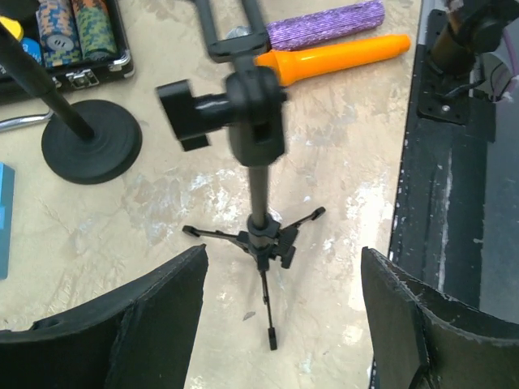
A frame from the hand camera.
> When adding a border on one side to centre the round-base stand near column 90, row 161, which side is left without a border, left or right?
Right.
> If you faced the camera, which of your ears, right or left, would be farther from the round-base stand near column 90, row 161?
Left.
